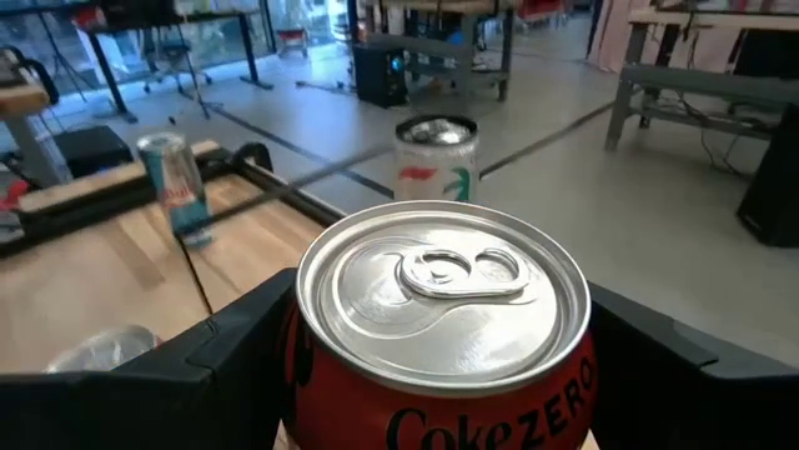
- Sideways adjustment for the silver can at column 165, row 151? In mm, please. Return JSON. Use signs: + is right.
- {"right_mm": -268}
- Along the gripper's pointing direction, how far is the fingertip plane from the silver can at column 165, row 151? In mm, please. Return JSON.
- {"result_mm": 347}
